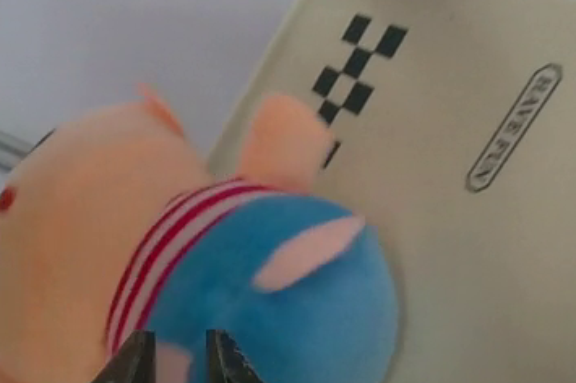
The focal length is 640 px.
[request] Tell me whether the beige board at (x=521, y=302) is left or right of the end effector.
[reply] right
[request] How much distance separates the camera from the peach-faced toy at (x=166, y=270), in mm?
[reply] 182 millimetres
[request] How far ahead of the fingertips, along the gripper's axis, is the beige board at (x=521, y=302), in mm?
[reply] 17 millimetres
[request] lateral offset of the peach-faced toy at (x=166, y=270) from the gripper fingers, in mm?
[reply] left: 5 millimetres
